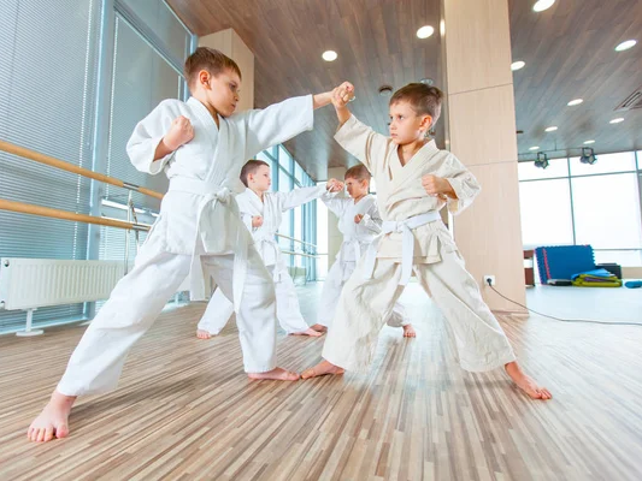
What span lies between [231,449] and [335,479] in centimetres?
22

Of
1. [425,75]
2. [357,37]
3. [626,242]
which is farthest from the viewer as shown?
[626,242]

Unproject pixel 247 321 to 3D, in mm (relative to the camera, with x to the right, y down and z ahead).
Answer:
(-237, 260, 1080)

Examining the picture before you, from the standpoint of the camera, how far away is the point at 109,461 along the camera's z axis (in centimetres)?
61

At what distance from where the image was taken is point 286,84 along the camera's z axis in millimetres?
4970

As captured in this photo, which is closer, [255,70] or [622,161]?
[255,70]

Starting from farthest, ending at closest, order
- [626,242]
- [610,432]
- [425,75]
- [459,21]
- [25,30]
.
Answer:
[626,242] > [425,75] > [459,21] > [25,30] > [610,432]

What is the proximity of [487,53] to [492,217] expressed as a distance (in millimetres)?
1326

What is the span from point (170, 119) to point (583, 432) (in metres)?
1.26

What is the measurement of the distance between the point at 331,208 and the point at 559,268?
666 centimetres

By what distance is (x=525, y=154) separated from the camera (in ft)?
28.9

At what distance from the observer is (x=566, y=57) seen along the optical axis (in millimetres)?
4621

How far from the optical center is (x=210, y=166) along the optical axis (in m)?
0.97

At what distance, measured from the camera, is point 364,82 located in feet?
16.4

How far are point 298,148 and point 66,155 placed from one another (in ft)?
19.1

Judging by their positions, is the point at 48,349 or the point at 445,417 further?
the point at 48,349

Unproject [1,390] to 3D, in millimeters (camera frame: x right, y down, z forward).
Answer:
(-963, 451, 994)

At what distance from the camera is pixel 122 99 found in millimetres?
2815

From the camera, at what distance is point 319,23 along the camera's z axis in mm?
3719

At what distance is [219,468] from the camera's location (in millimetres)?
590

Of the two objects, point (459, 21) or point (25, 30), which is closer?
point (25, 30)

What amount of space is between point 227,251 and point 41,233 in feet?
6.36

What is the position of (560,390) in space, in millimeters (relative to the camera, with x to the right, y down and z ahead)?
(702, 440, 1022)
